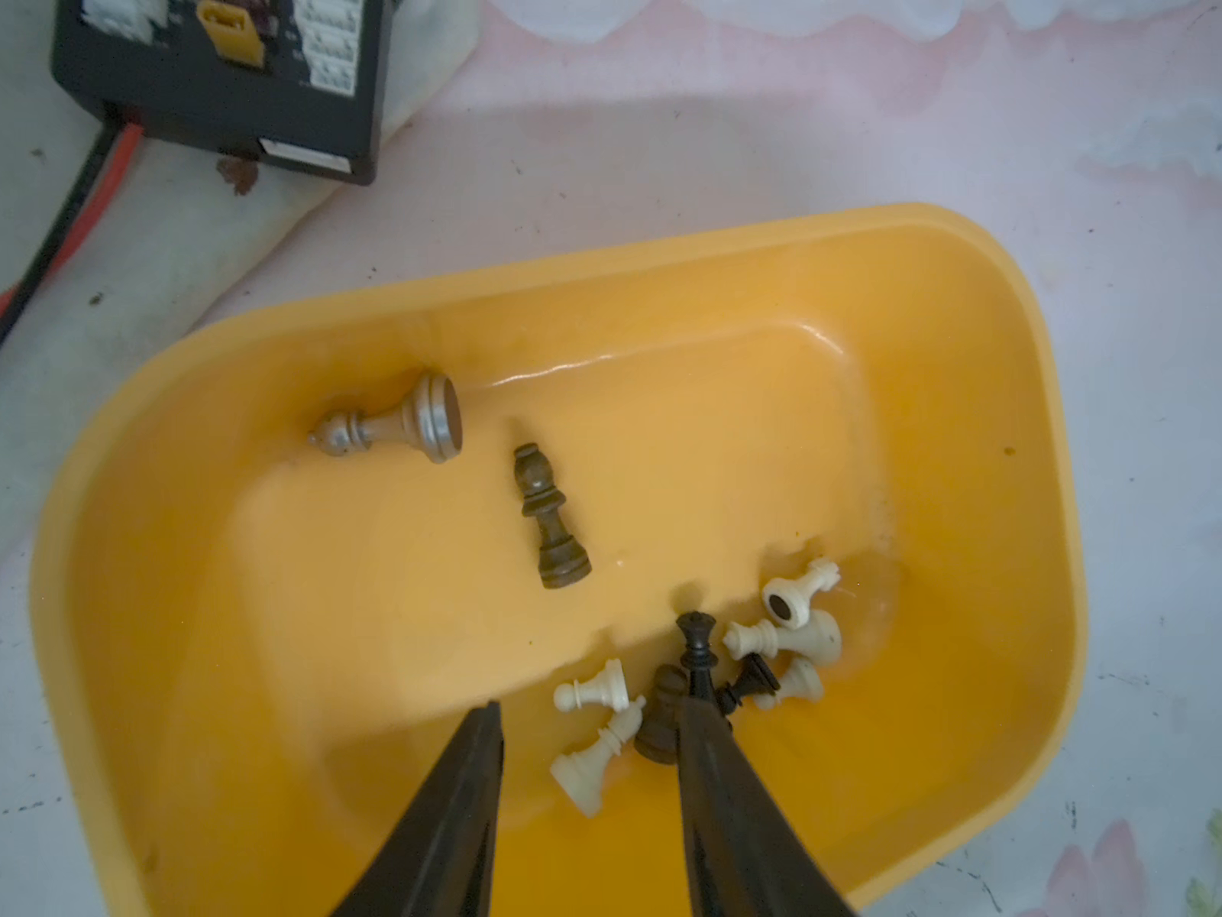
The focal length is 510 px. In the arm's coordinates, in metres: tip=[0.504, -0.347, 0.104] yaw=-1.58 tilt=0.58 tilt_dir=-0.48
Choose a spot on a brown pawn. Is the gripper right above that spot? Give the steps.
Brown pawn: at (562, 555)
Going straight down, the gripper lands at: (524, 621)
Offset right in the image ≈ 0.010 m
Offset up in the image ≈ 0.021 m
Image right, in the arm's axes = (cos(yaw), sin(yaw)) = (cos(-1.58), sin(-1.58)) = (-0.009, -1.000)
Image up, in the arm's axes = (-sin(yaw), cos(yaw)) = (1.000, -0.009)
Move = offset right * image right + offset up * image up = 0.010 * (-0.009, -1.000) + 0.021 * (1.000, -0.009) = (0.021, -0.010) m
Target = tip + move = (0.504, -0.347) + (0.021, -0.010) = (0.525, -0.357) m
Distance to move = sqrt(0.021^2 + (-0.010)^2) = 0.023 m
Lined up (within 0.02 m)? 0.023 >= 0.02, so no
